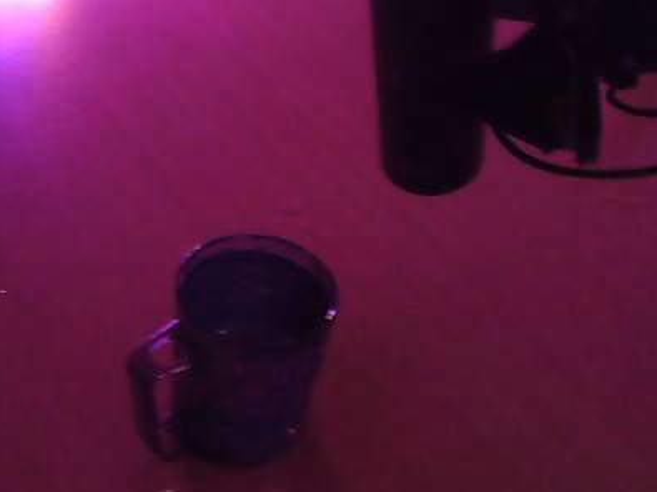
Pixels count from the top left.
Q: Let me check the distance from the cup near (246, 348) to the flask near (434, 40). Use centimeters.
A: Between the cup and the flask, the distance is 17.7 cm.
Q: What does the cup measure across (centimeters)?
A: A gripper closing on the cup needs an opening of about 7.6 cm.
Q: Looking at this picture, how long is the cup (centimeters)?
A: The longest side of the cup is approximately 12.3 cm.
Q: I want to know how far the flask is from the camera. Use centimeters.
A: The flask has a depth from the camera of 37.2 cm.
